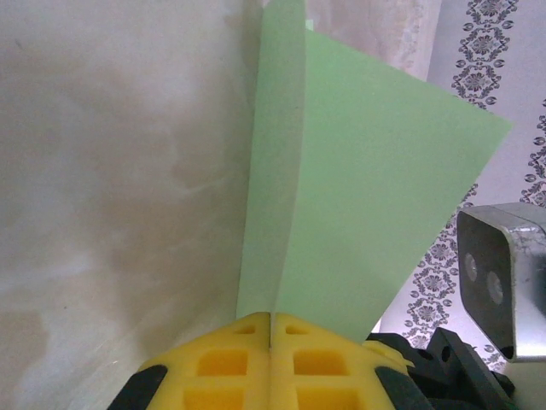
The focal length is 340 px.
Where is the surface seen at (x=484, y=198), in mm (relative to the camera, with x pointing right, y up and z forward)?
(369, 16, 566)

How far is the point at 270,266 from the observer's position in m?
0.102

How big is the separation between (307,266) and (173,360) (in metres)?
0.044

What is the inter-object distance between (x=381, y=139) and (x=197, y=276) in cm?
6.2

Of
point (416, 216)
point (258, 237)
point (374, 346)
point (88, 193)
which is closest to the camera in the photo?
point (88, 193)

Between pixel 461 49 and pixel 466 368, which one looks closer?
pixel 466 368

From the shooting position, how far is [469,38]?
563 millimetres

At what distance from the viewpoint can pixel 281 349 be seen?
69mm

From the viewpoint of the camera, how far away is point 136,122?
6.8cm

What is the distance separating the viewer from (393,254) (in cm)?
9.1

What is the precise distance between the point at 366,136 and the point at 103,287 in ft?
0.222

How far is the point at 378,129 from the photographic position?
0.261 feet

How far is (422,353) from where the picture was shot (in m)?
0.140

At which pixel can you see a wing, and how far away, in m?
(367, 196), 0.086 m

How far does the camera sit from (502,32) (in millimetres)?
542

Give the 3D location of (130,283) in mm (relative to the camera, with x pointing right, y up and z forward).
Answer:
(-31, -17, 75)

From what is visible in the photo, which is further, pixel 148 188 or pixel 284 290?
pixel 284 290

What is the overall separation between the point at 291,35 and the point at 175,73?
3.3 cm
